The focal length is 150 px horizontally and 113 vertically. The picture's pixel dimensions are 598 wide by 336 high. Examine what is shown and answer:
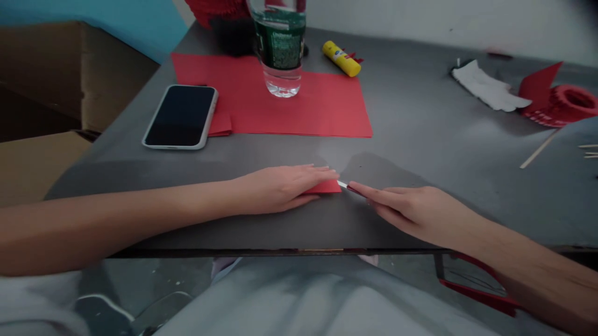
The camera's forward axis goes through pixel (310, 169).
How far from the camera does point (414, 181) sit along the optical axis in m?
0.248

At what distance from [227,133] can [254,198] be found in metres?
0.157

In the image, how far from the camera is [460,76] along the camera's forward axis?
14.63 inches

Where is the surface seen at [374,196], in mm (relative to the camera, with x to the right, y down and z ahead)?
(76, 43, 175)

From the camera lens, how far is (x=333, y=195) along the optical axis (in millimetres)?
211

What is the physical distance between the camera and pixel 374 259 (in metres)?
0.427

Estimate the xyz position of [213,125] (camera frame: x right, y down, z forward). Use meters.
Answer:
(-0.153, -0.091, 0.231)

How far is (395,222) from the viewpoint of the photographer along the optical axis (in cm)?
15.9

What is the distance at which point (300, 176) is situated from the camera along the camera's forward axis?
6.65 inches

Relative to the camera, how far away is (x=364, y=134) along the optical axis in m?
0.269

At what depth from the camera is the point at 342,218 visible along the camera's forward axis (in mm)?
204

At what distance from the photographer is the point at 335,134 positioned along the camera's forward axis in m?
0.260

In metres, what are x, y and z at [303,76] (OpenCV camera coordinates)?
(-0.014, -0.257, 0.308)
